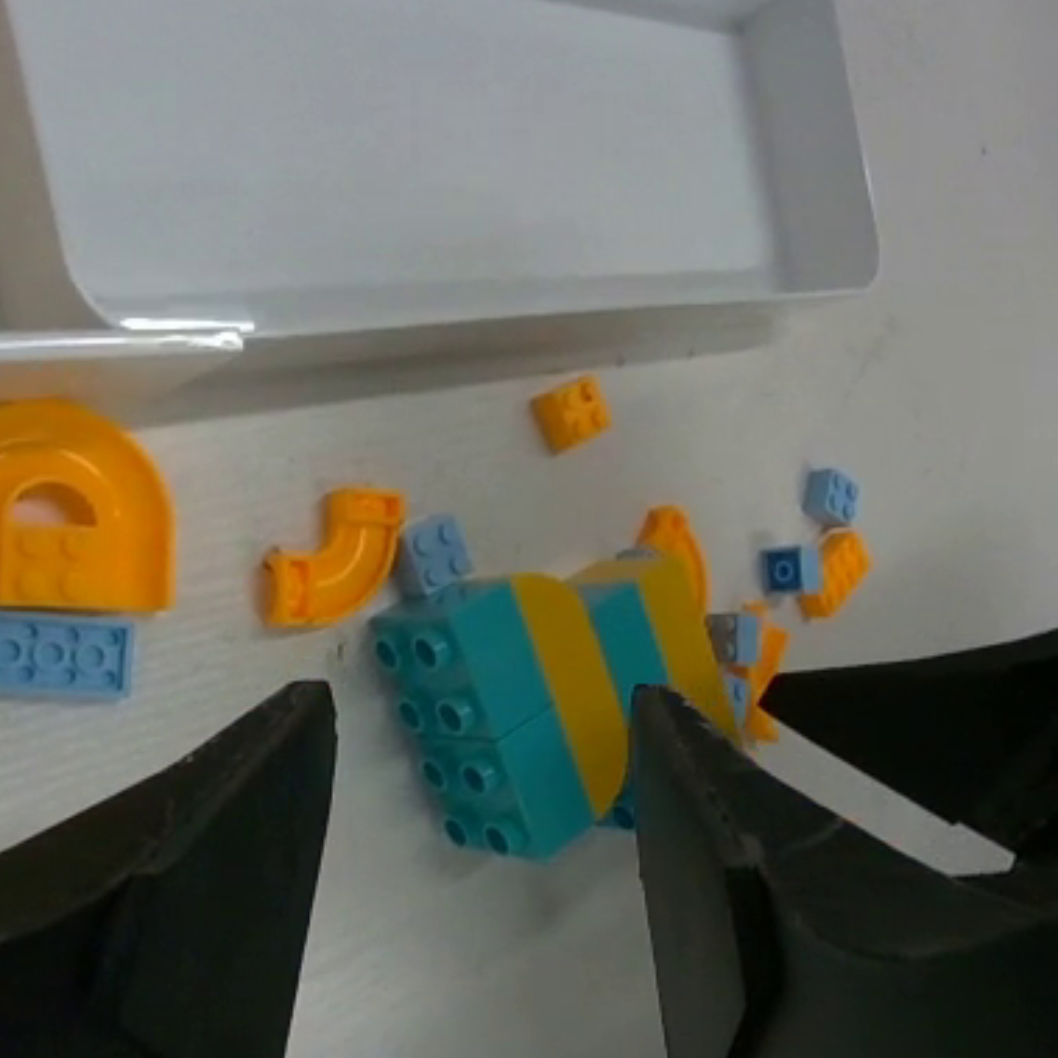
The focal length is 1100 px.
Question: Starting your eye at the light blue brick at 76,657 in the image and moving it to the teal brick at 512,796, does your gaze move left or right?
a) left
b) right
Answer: b)

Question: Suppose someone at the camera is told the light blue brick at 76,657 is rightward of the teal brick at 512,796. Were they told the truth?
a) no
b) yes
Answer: a)

